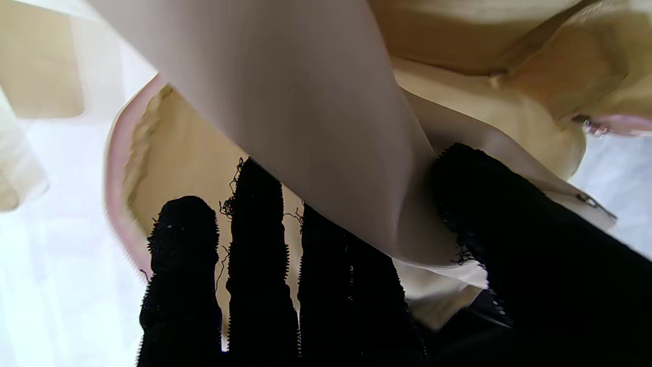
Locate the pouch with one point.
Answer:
(305, 127)

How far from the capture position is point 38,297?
0.323 meters

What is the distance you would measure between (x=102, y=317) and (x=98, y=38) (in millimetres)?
370

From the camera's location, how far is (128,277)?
412 millimetres

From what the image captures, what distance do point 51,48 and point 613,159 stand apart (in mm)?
3508

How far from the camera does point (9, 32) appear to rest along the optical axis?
0.274 meters

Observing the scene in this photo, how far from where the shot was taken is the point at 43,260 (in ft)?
1.058

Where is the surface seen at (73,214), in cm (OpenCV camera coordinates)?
(-30.8, 3.9, 34.2)

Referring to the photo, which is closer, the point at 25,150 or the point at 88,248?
the point at 25,150

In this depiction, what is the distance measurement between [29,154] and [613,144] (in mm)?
3541

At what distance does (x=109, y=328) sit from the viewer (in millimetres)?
394

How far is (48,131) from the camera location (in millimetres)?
311

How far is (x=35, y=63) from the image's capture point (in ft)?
0.966

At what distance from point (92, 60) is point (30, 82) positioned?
70 mm

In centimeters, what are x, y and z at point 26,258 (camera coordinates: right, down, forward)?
(-33.4, 8.6, 31.0)

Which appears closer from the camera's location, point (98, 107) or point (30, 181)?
point (30, 181)

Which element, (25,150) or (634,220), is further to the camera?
(634,220)

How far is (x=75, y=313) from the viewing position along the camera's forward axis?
0.355m
